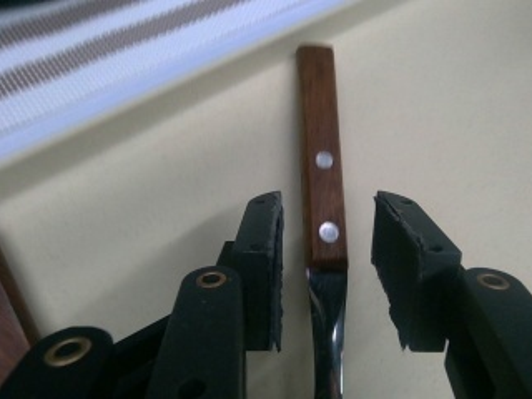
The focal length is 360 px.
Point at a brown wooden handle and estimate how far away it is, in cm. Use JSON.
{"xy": [323, 192], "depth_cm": 12.1}
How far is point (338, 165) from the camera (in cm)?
12.7
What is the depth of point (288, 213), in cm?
13.4
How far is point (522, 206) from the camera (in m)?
0.154
